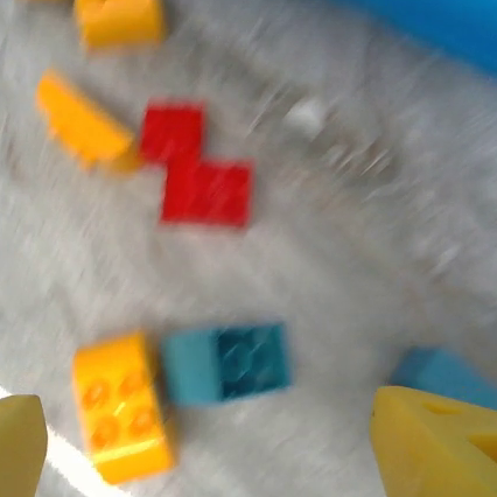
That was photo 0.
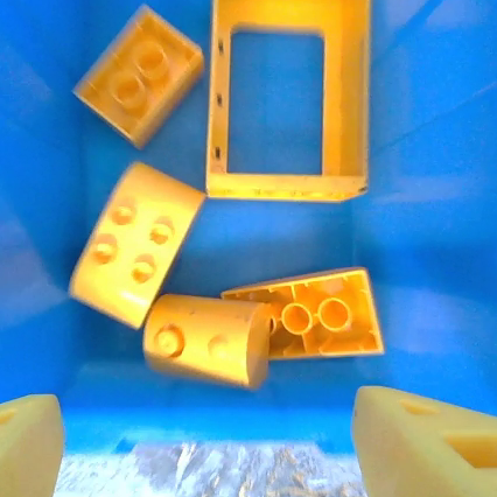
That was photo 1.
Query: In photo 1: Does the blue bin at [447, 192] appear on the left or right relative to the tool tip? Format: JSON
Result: {"result": "right"}
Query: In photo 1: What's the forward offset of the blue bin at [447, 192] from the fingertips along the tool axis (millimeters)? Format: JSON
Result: {"result_mm": 56}
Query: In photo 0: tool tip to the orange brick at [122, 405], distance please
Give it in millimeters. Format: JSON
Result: {"result_mm": 106}
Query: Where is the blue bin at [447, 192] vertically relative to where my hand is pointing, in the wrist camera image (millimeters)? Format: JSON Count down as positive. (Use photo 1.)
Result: {"down_mm": -28}
